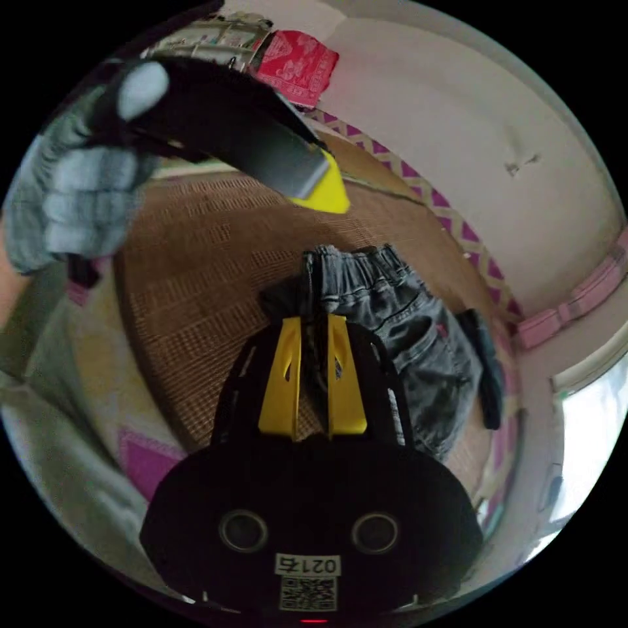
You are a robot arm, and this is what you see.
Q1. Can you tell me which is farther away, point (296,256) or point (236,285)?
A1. Point (296,256)

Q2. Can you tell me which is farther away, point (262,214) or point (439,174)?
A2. Point (439,174)

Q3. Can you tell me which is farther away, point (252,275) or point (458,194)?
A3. Point (458,194)

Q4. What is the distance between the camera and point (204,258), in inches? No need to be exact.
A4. About 12 inches

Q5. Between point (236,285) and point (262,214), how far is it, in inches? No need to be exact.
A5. About 9 inches

